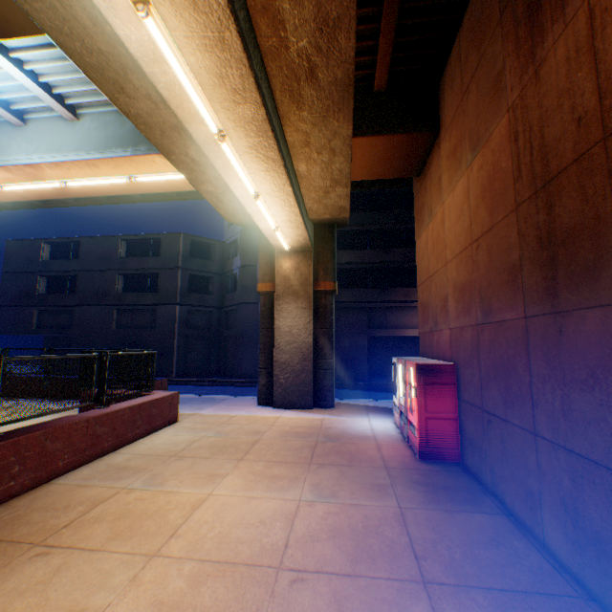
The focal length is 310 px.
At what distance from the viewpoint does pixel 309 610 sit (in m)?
2.82

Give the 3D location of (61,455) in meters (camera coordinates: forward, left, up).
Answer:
(5.65, 4.51, -2.76)

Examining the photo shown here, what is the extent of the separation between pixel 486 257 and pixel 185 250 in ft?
80.4

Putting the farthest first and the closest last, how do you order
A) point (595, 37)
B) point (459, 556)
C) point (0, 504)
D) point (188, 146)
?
point (188, 146) > point (0, 504) > point (459, 556) > point (595, 37)

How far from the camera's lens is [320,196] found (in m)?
9.16

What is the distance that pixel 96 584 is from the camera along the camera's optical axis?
3107mm

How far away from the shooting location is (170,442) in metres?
7.59

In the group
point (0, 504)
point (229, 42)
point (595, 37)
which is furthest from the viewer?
point (0, 504)

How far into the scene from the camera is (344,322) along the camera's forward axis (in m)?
23.2

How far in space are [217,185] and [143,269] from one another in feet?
66.2

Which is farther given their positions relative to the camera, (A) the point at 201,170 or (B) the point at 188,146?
(A) the point at 201,170

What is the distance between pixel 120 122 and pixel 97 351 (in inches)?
272

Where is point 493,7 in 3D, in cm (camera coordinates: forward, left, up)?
(480, -295, 468)

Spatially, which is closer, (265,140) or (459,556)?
(459,556)

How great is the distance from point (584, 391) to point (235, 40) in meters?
5.60

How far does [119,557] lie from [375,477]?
4036 mm

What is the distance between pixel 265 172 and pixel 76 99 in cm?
649

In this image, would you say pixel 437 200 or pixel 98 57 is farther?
pixel 437 200

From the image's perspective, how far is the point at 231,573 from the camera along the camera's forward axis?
129 inches

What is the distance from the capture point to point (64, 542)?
376 centimetres

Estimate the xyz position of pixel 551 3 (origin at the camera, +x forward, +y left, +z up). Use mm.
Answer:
(3484, -2793, 3446)

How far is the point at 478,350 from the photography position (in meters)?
5.48

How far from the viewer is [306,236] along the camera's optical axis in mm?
10805
